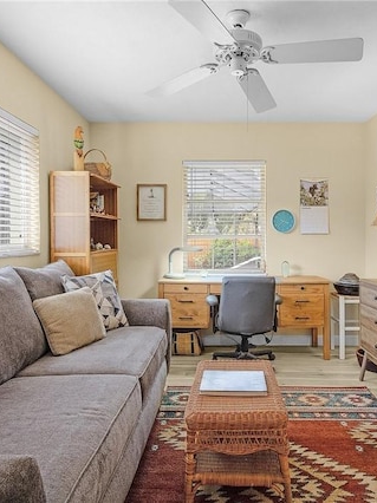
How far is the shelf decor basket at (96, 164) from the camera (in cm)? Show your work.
Edges: (85, 151), (110, 180)
True size ≈ 35.9 cm
Size in the image = sqrt((110 - 85)^2 + (180 - 151)^2) = 38 px
Focal length ≈ 400 px
Depth = focal length * true size / size in the image = 400 * 35.9 / 38 = 377.9 cm
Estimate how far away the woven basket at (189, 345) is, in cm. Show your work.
Edges: (173, 343), (201, 344)
True size ≈ 28.7 cm
Size in the image = sqrt((201 - 173)^2 + (344 - 343)^2) = 28 px
Depth = focal length * true size / size in the image = 400 * 28.7 / 28 = 410.0 cm
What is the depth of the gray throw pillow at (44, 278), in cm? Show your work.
Edges: (24, 284), (72, 271)
True size ≈ 32.2 cm
Size in the image = sqrt((72 - 24)^2 + (284 - 271)^2) = 50 px
Depth = focal length * true size / size in the image = 400 * 32.2 / 50 = 257.6 cm
